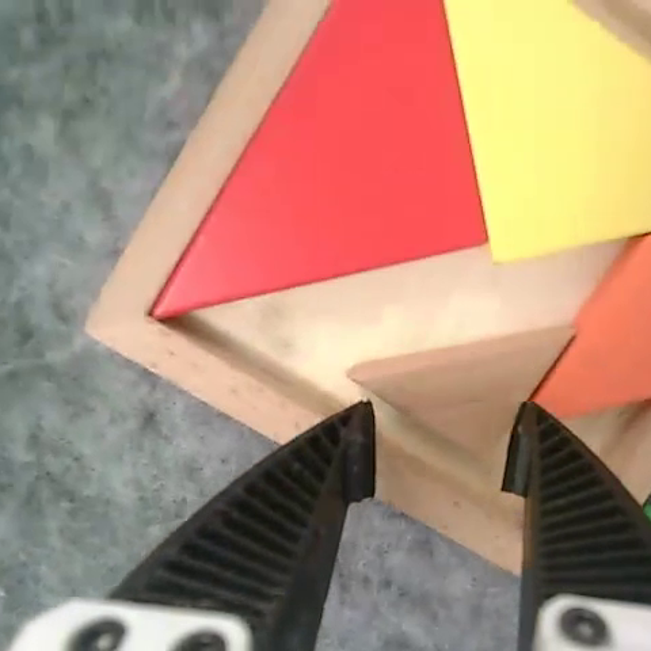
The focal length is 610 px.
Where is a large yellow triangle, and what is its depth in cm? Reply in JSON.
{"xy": [596, 149], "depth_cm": 13.2}
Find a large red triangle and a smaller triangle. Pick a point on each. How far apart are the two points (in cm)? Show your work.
Large red triangle: pixel (354, 179), depth ≈ 13.1 cm
Smaller triangle: pixel (463, 392), depth ≈ 14.1 cm
Gap in the image plane ≈ 5.3 cm
Depth gap = 14.1 - 13.1 = 1.0 cm
Distance = √(gap in the image plane² + depth gap²) = √(5.3² + 1.0²) = 5.4 cm
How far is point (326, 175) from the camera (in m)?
0.131
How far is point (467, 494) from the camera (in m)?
0.146
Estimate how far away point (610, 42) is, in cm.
12.8
